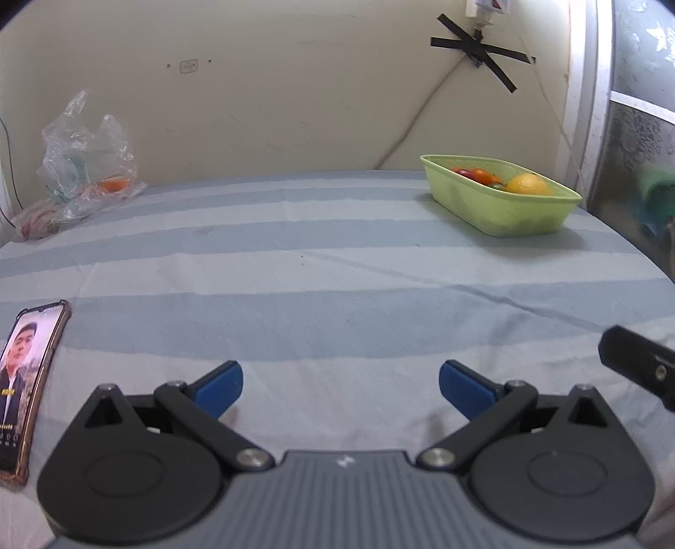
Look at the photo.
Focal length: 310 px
(1) How far does the point at [385, 379] lie from the point of view of this shot?
A) 17.0 cm
B) 12.1 cm
Solution: A)
(2) From where this photo was taken, how far away is the point at [444, 132]?
A) 15.0 cm
B) 51.5 cm
C) 27.8 cm
Solution: B)
(3) nearer the camera? the point at [307, 316] or the point at [441, 455]
A) the point at [307, 316]
B) the point at [441, 455]
Solution: B)
(4) Give me the depth of the point at [474, 516].
A) 8.4 cm
B) 2.1 cm
C) 4.2 cm
D) 16.8 cm
Solution: C)
